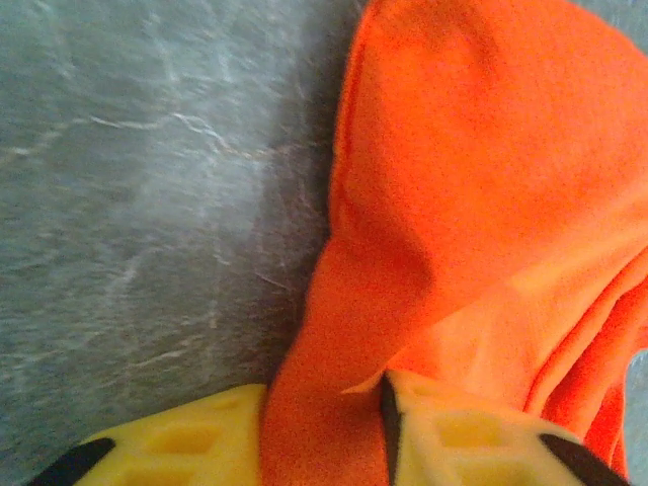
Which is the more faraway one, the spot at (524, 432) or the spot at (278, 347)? spot at (278, 347)
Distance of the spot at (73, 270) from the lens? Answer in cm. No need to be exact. 7
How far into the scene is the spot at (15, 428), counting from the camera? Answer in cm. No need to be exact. 7
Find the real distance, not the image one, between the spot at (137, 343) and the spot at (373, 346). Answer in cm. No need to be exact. 5
